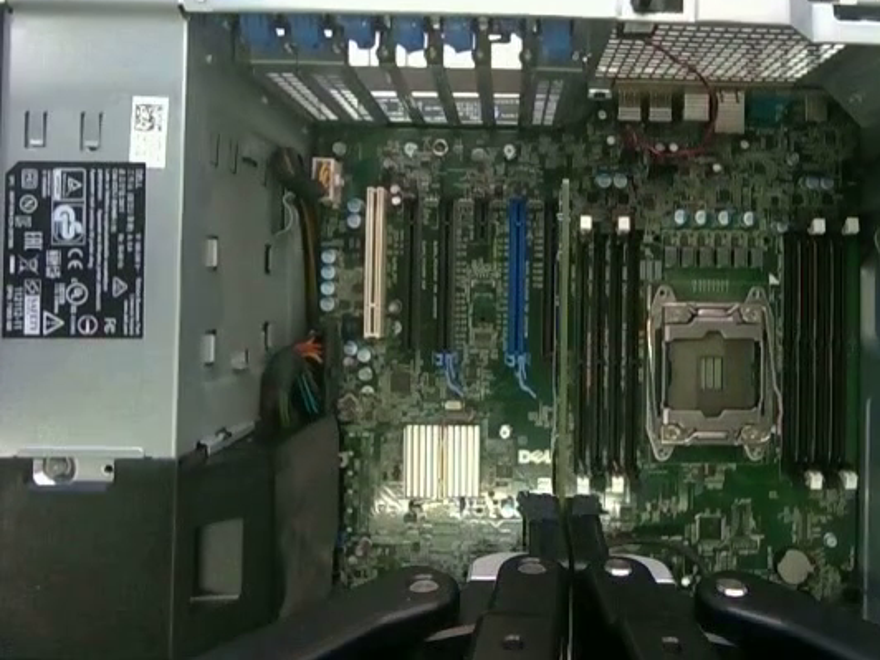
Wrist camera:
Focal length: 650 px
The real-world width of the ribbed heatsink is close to 4.4 centimetres.
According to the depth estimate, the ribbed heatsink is 37.5 centimetres from the camera.
